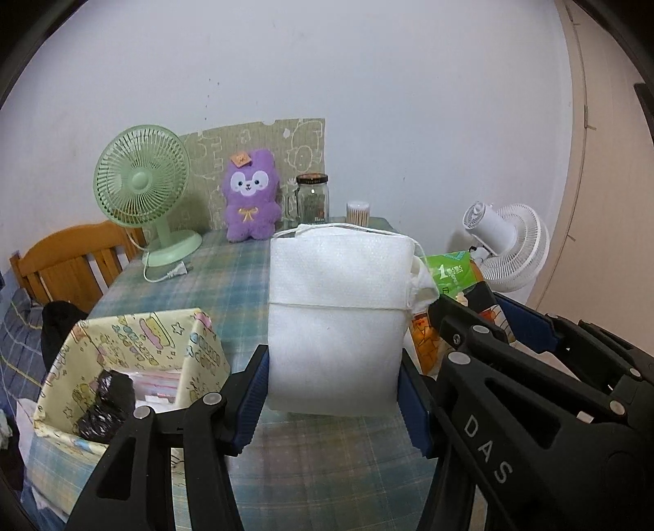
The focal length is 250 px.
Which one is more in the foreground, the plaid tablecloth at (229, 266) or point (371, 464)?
point (371, 464)
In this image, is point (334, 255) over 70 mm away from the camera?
yep
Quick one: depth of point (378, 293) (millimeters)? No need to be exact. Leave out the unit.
101
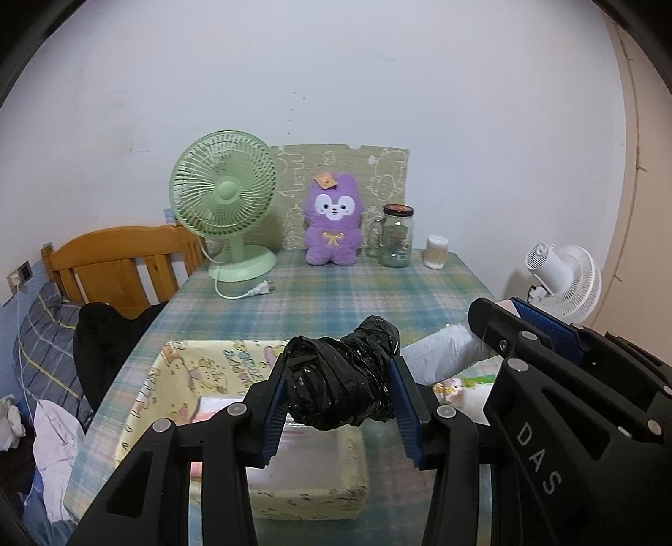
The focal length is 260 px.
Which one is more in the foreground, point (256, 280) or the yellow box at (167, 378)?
yellow box at (167, 378)
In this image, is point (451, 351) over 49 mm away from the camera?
yep
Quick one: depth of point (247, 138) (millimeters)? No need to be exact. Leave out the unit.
415
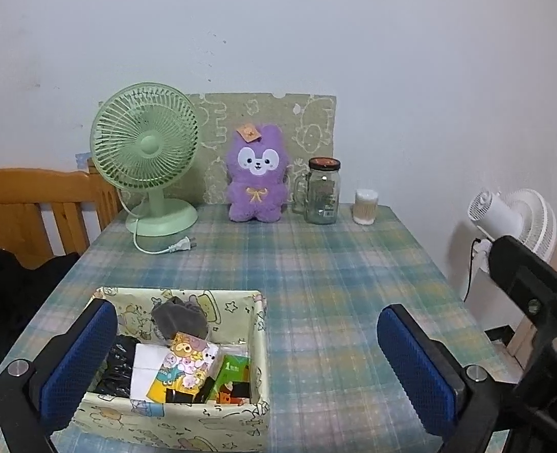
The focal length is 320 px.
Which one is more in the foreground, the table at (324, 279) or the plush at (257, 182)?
table
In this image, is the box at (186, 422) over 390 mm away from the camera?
nope
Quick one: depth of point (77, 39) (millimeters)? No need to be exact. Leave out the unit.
571
